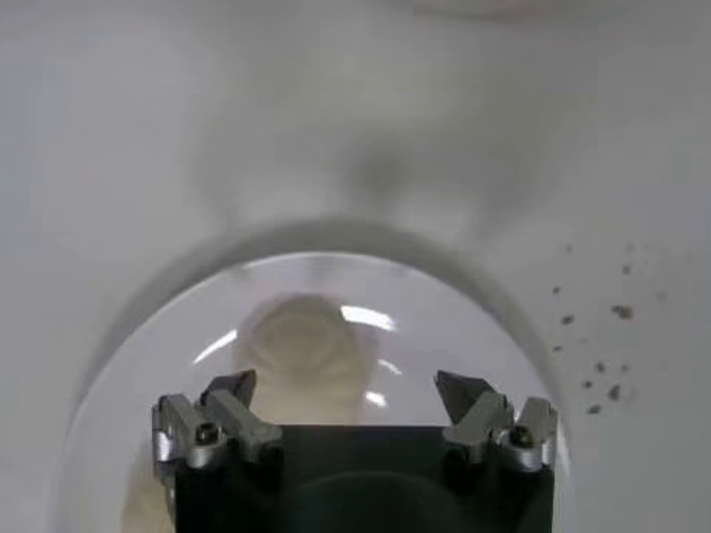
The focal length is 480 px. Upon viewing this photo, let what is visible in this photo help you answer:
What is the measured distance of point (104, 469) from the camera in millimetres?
280

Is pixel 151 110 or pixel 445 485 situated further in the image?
pixel 151 110

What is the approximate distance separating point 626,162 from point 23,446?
447mm

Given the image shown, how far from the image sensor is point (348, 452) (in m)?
0.151

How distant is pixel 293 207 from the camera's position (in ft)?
1.037

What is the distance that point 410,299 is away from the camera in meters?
0.304

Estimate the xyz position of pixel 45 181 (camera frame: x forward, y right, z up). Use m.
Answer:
(0.293, -0.198, 0.054)

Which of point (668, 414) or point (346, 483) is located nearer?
point (346, 483)

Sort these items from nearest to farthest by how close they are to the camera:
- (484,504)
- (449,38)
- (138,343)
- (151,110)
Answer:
(484,504) < (138,343) < (151,110) < (449,38)

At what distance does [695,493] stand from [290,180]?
35.8cm

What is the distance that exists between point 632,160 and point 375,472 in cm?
31.5

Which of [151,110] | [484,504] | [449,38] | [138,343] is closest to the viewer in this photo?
[484,504]

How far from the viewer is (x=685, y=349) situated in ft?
1.158

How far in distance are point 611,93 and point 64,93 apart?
0.374 metres

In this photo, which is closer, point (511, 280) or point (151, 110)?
point (151, 110)

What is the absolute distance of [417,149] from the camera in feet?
1.082

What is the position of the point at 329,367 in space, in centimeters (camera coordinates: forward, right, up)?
(28.6, -1.6, -6.0)

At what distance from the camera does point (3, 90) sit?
0.955 feet

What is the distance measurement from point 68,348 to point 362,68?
26.5 cm

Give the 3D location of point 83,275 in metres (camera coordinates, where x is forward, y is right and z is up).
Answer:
(0.295, -0.174, -0.006)

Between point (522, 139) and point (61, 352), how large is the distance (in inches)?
13.28

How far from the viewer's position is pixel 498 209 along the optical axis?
0.337 m

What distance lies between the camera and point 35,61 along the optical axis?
294 mm
